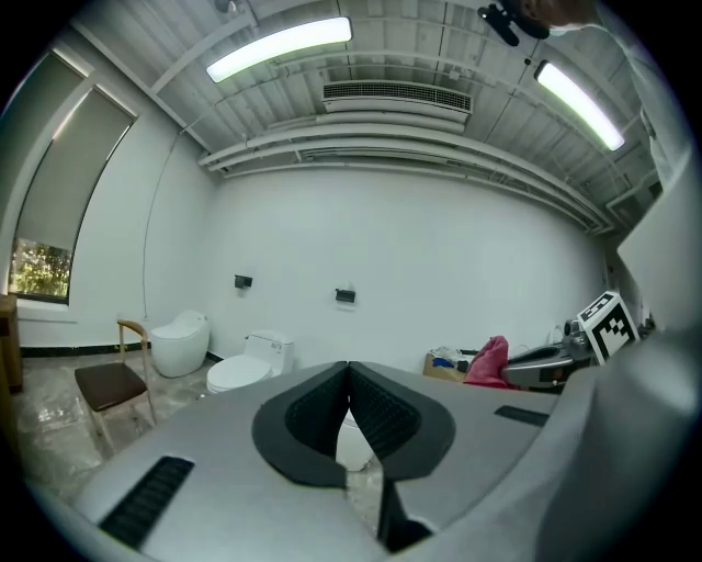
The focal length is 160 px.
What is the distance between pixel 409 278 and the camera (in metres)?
1.429

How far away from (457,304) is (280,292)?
5.554 feet

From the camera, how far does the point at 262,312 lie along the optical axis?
5.137 ft

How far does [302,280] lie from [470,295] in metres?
1.597

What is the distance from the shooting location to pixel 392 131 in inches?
43.77

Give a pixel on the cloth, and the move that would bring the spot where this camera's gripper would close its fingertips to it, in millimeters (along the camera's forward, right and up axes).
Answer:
[487,360], offset (75, 194, -59)

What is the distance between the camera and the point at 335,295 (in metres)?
1.492

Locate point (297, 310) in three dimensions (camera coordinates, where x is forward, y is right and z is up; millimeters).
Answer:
(1521, -481, -257)

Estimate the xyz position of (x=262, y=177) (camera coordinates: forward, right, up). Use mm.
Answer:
(1787, -1110, 1374)

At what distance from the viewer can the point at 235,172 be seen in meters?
1.804

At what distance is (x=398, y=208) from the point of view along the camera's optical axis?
1.517 m

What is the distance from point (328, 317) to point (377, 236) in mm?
884

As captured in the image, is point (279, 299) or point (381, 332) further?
point (279, 299)

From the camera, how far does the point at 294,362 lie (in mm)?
1468

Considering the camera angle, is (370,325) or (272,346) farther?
(370,325)

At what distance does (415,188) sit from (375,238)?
2.386 ft

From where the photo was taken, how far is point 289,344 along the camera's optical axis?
48.35 inches

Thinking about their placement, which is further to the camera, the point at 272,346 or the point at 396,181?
the point at 396,181
